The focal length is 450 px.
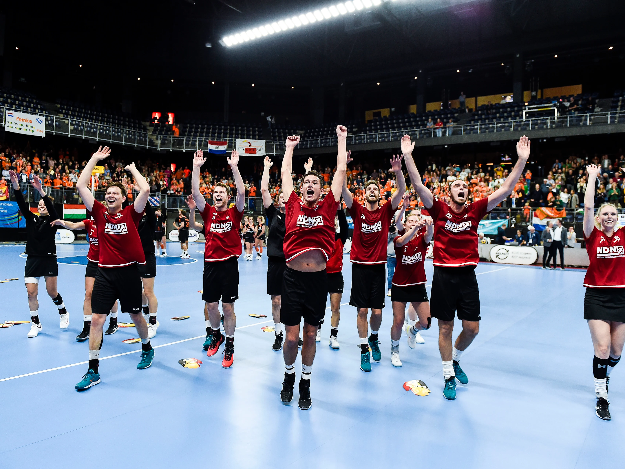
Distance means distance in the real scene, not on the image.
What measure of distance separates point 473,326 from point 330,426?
1968mm

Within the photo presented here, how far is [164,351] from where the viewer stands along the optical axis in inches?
240

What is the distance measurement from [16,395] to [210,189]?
88.9 ft

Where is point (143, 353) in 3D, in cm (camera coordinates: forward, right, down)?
(549, -205, 145)

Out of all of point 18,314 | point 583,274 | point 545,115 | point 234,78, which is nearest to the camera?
point 18,314

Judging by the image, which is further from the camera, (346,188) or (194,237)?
(194,237)

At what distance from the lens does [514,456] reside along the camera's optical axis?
3.57 meters

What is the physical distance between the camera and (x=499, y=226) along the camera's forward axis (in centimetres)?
2145

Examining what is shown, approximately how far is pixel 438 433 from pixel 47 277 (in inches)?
242

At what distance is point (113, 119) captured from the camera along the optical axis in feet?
111

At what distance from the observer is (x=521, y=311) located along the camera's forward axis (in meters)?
9.48

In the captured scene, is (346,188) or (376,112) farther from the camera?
(376,112)

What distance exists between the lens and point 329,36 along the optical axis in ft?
117

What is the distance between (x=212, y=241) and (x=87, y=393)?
2236 millimetres

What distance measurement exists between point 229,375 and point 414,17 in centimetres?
3138

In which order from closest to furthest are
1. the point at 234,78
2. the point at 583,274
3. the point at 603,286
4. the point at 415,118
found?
the point at 603,286, the point at 583,274, the point at 415,118, the point at 234,78

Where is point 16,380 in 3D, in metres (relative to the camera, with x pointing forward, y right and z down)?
(4.90, -3.21, 1.58)

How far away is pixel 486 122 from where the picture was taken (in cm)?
2803

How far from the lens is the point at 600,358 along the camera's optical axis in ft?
14.7

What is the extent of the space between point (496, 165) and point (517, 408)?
94.4 ft

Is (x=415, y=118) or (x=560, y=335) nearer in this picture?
(x=560, y=335)

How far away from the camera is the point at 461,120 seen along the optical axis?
31.0m

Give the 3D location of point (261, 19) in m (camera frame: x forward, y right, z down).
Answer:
(32.53, -3.67, -15.47)
